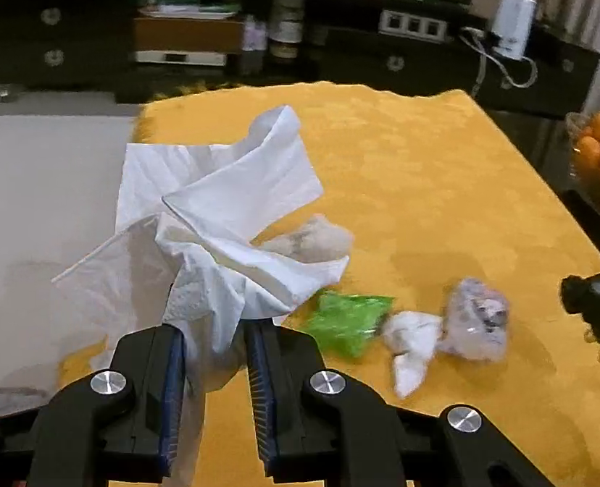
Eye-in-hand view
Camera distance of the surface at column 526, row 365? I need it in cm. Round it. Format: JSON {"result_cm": 34}
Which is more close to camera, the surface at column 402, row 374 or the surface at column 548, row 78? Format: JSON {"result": "surface at column 402, row 374"}
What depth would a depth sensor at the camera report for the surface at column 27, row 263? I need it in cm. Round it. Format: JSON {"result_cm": 79}
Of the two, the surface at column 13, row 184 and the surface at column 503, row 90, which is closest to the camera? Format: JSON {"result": "surface at column 13, row 184"}
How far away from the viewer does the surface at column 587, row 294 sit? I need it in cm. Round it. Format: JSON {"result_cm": 24}
